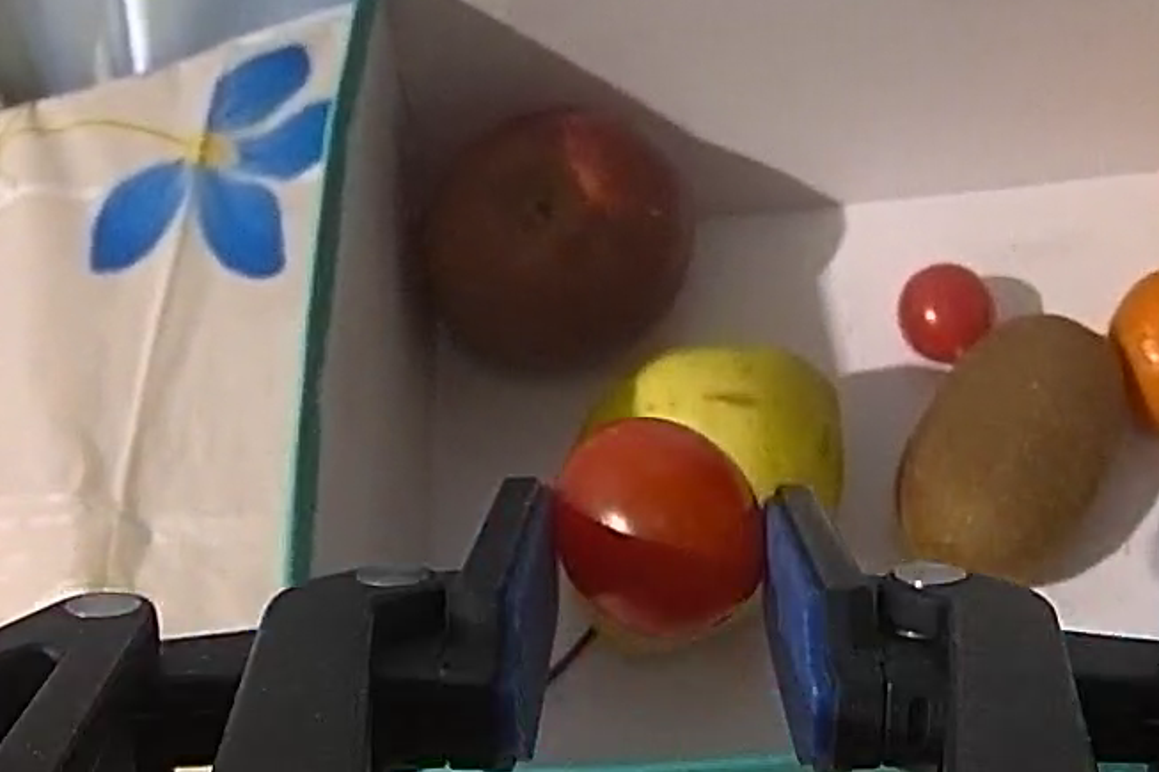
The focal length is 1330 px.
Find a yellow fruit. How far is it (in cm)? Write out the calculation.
Pixel: (755, 403)
Edge pixels: (638, 367), (844, 455)
Apparent span = sqrt((844 - 638)^2 + (455 - 367)^2) = 224 px
Real span: about 4.8 cm
Distance from the camera = focal length * real span / apparent span = 1330 * 4.8 / 224 = 28.5 cm
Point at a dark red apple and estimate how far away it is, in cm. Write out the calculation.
Pixel: (551, 235)
Edge pixels: (534, 109), (573, 371)
Apparent span = sqrt((573 - 534)^2 + (371 - 109)^2) = 265 px
Real span: about 6.5 cm
Distance from the camera = focal length * real span / apparent span = 1330 * 6.5 / 265 = 32.6 cm
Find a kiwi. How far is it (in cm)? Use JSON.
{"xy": [1012, 439], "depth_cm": 28.3}
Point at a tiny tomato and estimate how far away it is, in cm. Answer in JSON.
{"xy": [945, 306], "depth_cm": 33.2}
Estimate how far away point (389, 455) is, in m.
0.274
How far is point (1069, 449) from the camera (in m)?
0.282
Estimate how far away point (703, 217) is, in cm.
38.6
